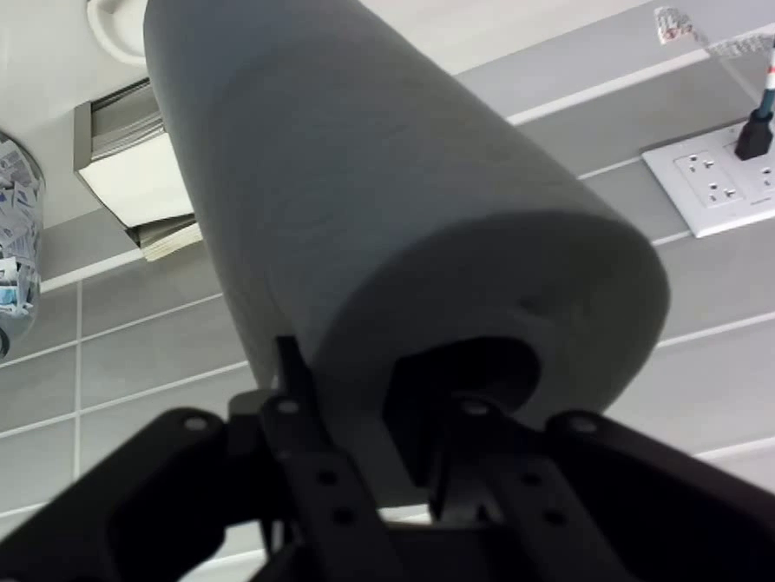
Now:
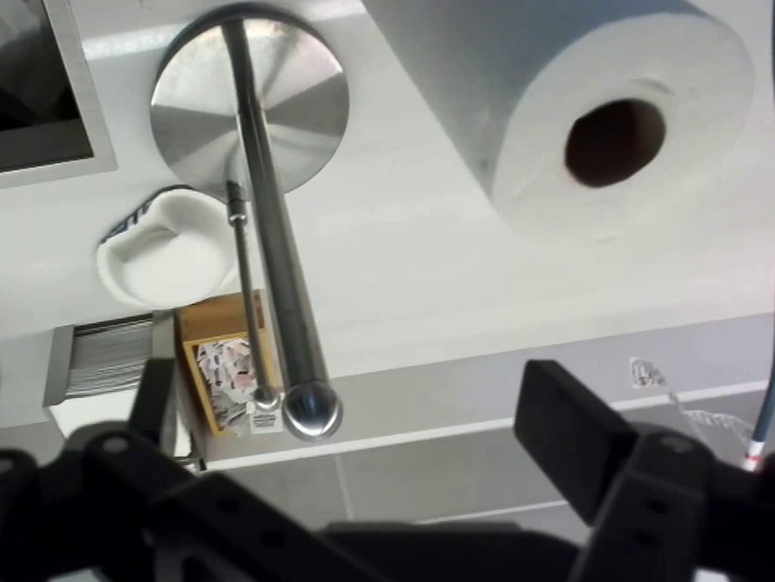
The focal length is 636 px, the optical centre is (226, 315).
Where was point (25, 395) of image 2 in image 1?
[70, 186]
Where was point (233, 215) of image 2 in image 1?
out of view
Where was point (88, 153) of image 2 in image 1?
out of view
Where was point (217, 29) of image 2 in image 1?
out of view
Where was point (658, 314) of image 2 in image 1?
out of view
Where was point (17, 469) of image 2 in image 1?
on the gripper
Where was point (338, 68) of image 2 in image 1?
out of view
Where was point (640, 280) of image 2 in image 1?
out of view
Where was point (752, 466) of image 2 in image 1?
[774, 77]
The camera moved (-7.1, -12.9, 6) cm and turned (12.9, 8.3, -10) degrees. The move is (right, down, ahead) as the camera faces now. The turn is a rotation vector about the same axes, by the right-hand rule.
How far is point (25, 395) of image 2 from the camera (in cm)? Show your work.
In image 1: (70, 186)
Lens distortion: small
Corrected for the turn = (70, 186) rotated by (-12.9, -8.3, 10) degrees = (-13, 294)
Parallax in y = 294 - 395 = -101 px
Pixels from centre = 294 - 315 = -21 px
Depth = (focal length * move down - pixels from centre * move ahead) / parallax = (636 * (-12.9) - (-21) * 6) / (-101) = (-8204.4 - (-126)) / (-101) = -8078.4 / (-101) = 80.0 cm
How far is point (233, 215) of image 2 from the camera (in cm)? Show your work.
In image 1: out of view, so can't triangulate
Depth by eye: about 57.0 cm
